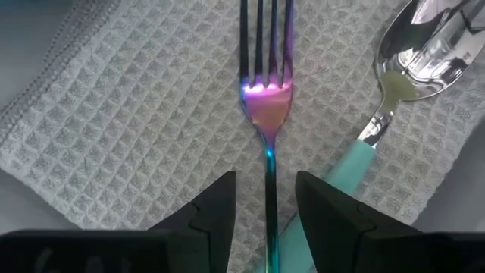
- How much farther forward along the gripper's pointing direction is the grey waffle napkin seen at (136, 114) than the fingertips, in cm?
= 1.1
- wrist cam: the teal-handled spoon seen at (409, 53) above or below the jaws' center line, how far
Answer in cm.
= up 5.3
- Does the direction the gripper faces take it within 2 cm of the fork seen at (267, 106)? True or false?
= false
- In gripper-forward terms, how far away is the fork seen at (267, 106) from the tips, in cm?
= 1.3
